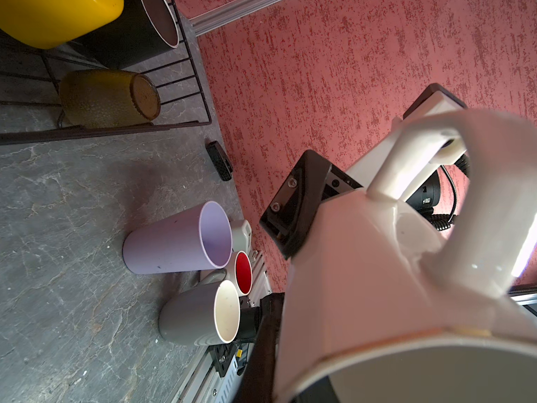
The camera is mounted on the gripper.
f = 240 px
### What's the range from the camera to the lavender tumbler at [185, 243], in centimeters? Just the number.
29

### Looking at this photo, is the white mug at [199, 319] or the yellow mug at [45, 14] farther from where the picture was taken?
white mug

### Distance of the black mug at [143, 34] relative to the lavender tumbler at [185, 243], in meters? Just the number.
0.25

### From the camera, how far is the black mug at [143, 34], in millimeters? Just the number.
298

